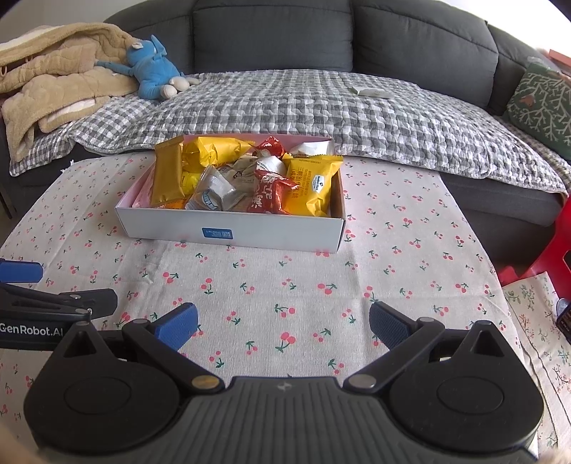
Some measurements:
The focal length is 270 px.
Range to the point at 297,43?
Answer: 696 mm
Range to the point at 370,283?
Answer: 246 mm
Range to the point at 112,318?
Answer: 208 mm
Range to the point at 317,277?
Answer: 251 mm
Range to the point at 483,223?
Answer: 490 mm
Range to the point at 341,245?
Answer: 281 mm
